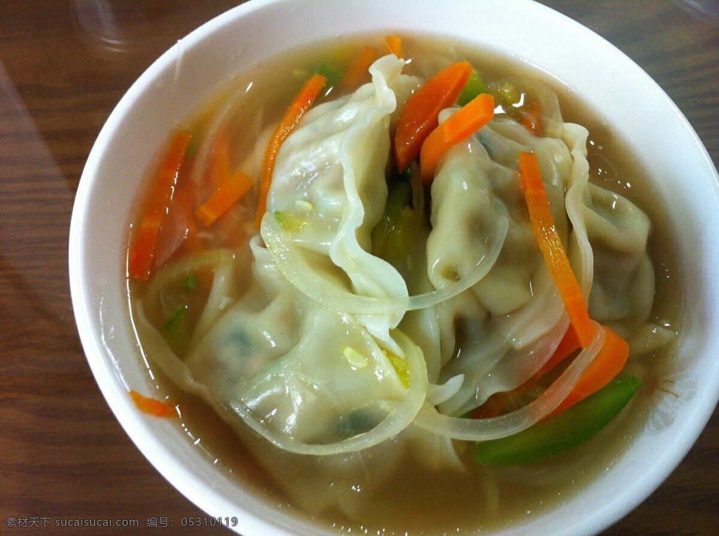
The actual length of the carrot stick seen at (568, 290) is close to 64mm.
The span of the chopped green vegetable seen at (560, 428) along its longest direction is 48mm.
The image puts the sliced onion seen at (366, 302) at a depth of 170mm.
